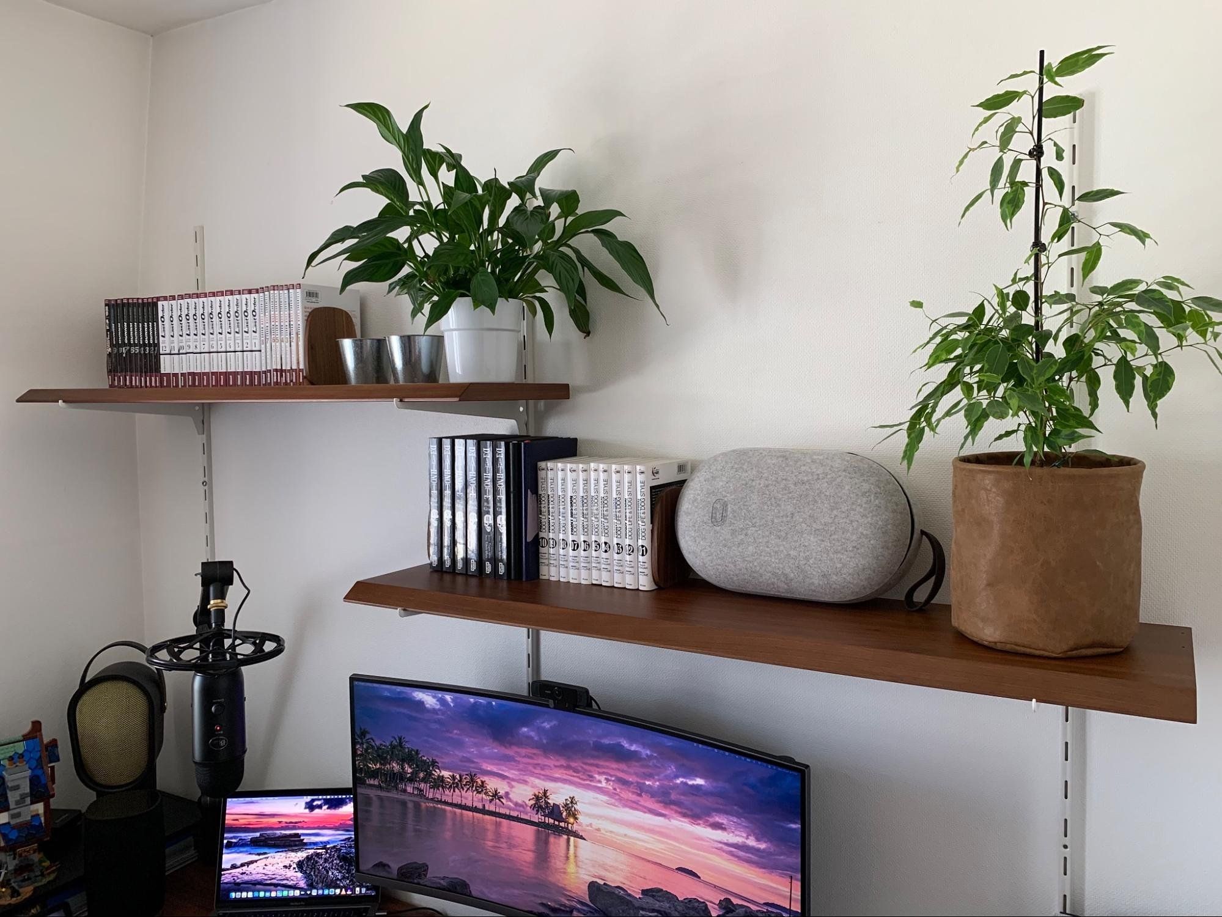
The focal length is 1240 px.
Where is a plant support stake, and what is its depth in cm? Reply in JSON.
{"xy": [1039, 216], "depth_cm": 150.3}
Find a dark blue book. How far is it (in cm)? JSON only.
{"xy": [530, 496], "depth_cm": 193.2}
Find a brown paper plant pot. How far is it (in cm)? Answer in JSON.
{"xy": [1046, 552], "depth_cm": 146.4}
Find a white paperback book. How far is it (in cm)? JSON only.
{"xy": [648, 505], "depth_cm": 182.4}
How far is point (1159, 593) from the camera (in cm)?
165.4
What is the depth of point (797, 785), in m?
1.713
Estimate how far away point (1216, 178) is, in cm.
159.9
